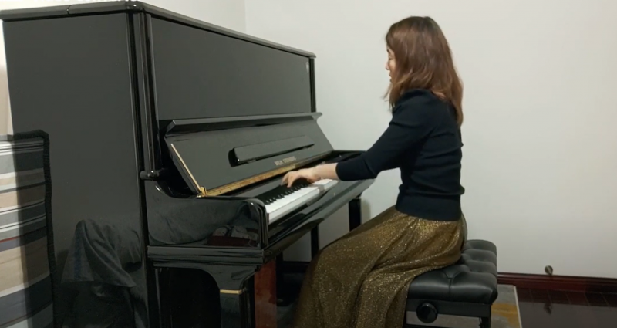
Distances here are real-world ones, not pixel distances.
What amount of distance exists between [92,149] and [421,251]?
3.21 ft

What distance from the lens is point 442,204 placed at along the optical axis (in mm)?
1688

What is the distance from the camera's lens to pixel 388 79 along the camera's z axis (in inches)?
110

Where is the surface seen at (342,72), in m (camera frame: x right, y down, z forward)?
(0.17, -0.48, 2.85)

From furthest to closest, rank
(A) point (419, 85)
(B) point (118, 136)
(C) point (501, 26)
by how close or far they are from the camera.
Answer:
(C) point (501, 26), (A) point (419, 85), (B) point (118, 136)

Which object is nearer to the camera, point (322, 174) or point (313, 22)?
point (322, 174)

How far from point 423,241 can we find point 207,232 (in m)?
0.68

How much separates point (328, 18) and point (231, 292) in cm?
188

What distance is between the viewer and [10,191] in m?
1.41

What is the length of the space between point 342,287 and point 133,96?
2.63 feet

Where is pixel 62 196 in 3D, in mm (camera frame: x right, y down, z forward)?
(-633, 83, 1416)

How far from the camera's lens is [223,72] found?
1.72 metres

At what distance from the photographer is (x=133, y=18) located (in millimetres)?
1317

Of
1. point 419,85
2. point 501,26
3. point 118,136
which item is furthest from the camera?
point 501,26

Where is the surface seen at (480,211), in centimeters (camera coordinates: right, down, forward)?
(86, 24, 275)

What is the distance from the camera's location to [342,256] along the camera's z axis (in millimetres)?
1666

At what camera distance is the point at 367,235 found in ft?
5.57

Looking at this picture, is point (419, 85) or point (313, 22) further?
point (313, 22)

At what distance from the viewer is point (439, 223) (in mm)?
1683

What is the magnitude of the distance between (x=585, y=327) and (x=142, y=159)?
6.45ft

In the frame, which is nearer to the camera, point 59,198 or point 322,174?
point 59,198

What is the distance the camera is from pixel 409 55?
1672 millimetres

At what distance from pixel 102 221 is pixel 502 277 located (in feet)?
6.85
